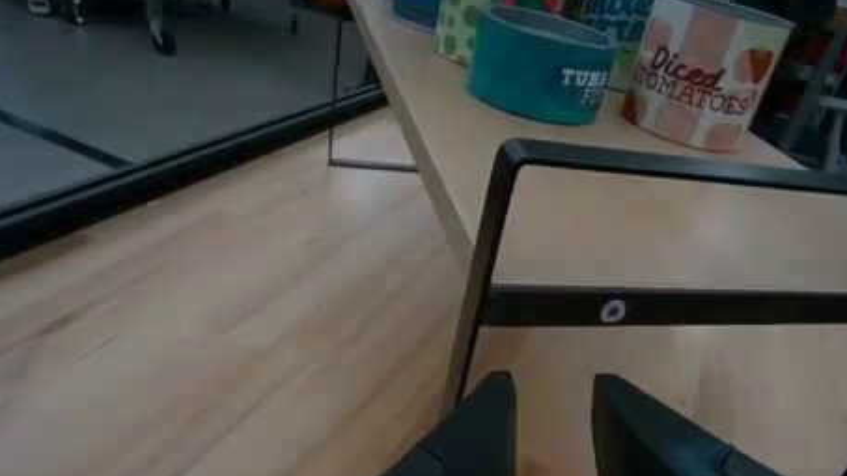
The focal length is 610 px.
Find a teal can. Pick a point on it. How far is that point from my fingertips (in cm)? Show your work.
Where the fingertips would meet: pixel (565, 408), depth: about 11.0 cm
Teal can: pixel (540, 66), depth: about 24.3 cm
Forward = object depth - fingertip depth = 24.3 - 11.0 = 13.3 cm
Right of the fingertips: about 0.2 cm
Down from the fingertips: about -11.4 cm
Total distance = sqrt(forward^2 + right^2 + down^2) = sqrt(13.3^2 + 0.2^2 + (-11.4)^2) = 17.5 cm
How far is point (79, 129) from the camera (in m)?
2.185
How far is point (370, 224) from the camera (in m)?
0.447
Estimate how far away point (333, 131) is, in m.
0.576
